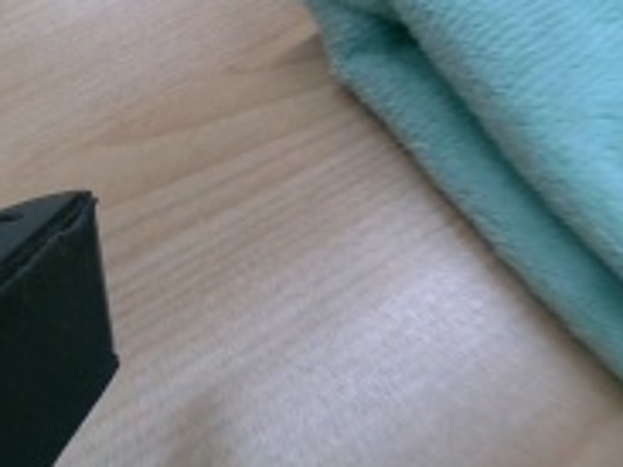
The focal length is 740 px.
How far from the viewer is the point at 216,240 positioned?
145mm

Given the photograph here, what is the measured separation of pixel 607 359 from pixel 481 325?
0.023 m

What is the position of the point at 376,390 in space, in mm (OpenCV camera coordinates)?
(12, 27, 128)

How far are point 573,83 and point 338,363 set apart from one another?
6.7cm

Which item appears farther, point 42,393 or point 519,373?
point 519,373

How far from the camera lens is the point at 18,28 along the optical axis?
174 millimetres

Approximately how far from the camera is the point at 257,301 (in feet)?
0.452

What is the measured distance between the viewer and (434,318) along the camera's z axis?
5.26 inches

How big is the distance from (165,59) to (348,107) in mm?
43

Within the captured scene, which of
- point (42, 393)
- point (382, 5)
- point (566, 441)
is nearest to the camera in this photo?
point (42, 393)

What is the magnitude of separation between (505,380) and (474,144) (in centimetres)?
4.6

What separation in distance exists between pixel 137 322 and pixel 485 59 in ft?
0.260

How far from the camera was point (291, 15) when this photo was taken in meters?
0.171

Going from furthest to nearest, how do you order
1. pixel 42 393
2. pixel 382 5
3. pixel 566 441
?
pixel 382 5 > pixel 566 441 > pixel 42 393

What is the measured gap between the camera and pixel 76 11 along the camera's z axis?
0.176 metres

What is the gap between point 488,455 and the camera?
0.121 m

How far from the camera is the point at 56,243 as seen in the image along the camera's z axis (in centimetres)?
8.4

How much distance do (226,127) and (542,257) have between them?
0.230ft

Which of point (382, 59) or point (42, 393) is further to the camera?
point (382, 59)

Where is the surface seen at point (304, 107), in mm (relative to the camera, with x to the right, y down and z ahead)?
(-1, -27, 158)

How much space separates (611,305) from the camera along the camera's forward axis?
12.6 centimetres

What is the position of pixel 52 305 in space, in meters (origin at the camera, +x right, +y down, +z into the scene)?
(-0.028, 0.008, 0.083)

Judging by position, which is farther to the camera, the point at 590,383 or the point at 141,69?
the point at 141,69
